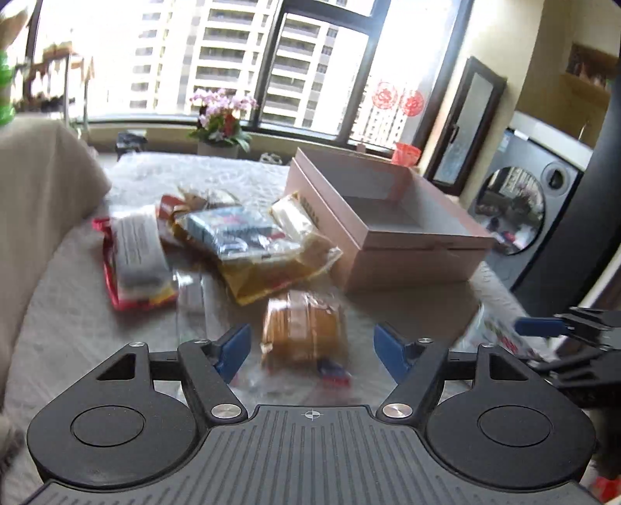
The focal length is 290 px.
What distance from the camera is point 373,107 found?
2042mm

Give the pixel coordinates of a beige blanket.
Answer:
(39, 194)

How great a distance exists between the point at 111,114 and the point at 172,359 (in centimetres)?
230.5

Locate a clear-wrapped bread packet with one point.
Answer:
(301, 330)

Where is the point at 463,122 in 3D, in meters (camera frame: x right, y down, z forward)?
(0.944, -0.833, 1.492)

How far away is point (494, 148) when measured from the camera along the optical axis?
1.507m

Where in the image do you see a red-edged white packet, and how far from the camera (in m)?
(136,256), 0.197 m

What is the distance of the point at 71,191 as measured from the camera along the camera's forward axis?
0.209 meters

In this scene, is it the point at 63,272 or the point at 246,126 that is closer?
the point at 63,272

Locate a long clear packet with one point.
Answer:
[192, 299]

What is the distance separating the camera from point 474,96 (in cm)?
139.2

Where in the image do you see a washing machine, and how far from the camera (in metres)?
(516, 206), 1.341 metres

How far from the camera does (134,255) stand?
19.6 cm

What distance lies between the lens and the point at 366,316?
0.792 feet

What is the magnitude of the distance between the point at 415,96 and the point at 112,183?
2.389 metres

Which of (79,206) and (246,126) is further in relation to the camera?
(246,126)

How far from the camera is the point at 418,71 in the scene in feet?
6.282

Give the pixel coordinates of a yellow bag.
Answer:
[268,268]

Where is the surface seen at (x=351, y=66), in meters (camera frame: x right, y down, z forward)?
(0.300, -1.406, 1.814)

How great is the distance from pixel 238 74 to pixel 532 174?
200.8cm

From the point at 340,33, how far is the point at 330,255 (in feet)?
6.968

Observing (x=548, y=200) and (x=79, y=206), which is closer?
(x=79, y=206)

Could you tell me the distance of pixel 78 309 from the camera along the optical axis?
0.160 m
